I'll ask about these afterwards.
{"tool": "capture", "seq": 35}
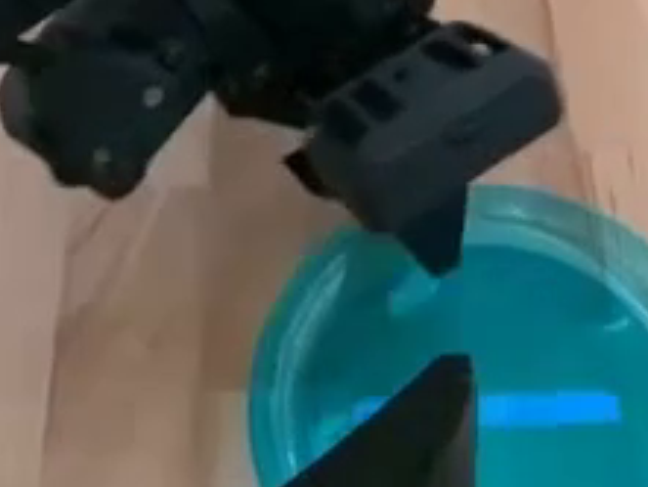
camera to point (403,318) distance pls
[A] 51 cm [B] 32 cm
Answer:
B
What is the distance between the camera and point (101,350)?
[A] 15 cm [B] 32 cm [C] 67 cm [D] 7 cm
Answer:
B
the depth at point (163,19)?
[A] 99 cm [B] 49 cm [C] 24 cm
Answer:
C
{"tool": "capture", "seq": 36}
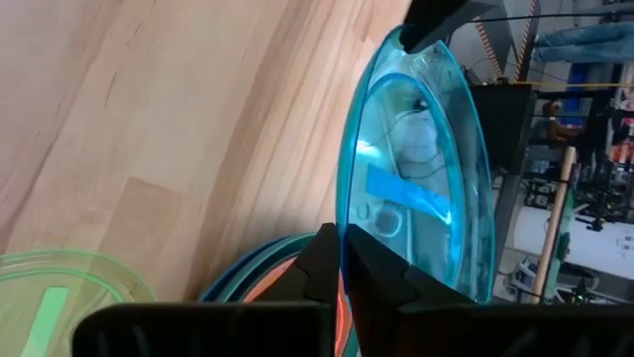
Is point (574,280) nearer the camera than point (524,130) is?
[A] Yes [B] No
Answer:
B
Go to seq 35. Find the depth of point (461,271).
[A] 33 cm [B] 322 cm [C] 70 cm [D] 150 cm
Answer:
A
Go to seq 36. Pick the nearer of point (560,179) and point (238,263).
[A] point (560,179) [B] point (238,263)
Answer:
B
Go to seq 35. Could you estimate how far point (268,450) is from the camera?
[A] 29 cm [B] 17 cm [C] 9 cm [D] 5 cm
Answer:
A
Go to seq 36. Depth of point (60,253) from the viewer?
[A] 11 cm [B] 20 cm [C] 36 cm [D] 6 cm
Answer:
B
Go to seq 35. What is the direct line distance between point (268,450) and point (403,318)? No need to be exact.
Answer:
6 cm
